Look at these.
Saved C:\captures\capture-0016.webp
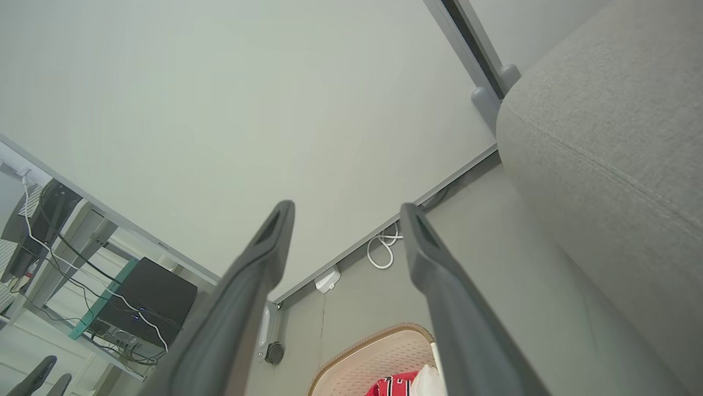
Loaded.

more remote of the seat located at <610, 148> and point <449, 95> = point <449, 95>
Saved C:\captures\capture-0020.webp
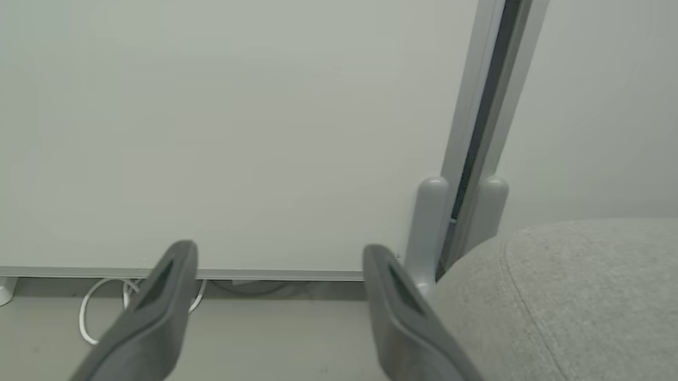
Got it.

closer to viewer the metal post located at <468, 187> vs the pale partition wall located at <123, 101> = the pale partition wall
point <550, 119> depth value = 55.5cm
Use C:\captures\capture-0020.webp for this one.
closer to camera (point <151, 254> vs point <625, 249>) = point <625, 249>
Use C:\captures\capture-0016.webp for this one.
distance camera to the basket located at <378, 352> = 50.5cm
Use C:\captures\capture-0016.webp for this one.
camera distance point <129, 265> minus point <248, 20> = 118.9cm
